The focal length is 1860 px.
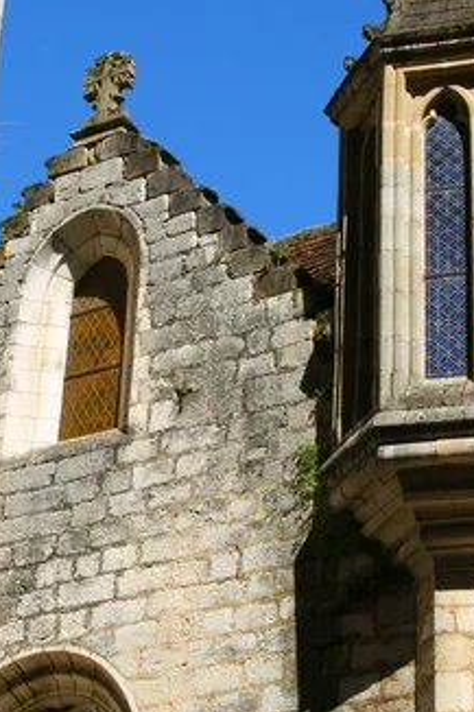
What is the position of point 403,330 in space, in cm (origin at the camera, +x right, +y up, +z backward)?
(85, 13, -954)

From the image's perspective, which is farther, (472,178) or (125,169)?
(125,169)

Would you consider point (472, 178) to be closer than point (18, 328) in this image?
Yes

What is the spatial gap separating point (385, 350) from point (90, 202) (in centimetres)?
347

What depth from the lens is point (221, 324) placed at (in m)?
11.1

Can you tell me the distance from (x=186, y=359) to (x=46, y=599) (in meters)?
1.65

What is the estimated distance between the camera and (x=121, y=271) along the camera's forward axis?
1227 centimetres

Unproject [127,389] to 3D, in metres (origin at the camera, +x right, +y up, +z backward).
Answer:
(-0.67, -0.21, -11.41)

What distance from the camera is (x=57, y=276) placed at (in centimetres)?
1244

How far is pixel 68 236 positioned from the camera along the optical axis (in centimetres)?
1244

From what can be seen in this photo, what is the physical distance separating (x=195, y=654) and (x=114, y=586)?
2.60ft

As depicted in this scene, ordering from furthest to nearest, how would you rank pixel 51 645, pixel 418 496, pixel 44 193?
1. pixel 44 193
2. pixel 51 645
3. pixel 418 496

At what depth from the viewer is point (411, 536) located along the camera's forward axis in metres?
9.23

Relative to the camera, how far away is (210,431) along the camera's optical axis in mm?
10725

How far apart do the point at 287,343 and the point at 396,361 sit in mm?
1406

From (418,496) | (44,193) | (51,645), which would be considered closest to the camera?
(418,496)

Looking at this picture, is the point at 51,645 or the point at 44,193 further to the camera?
the point at 44,193

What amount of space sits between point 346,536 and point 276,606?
1.76ft

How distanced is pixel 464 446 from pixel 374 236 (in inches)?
68.5

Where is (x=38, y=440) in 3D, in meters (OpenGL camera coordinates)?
(-1.26, -0.53, -11.78)

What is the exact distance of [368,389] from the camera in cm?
978

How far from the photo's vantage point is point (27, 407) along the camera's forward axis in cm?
1190

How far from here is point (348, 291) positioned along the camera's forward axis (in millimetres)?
10271
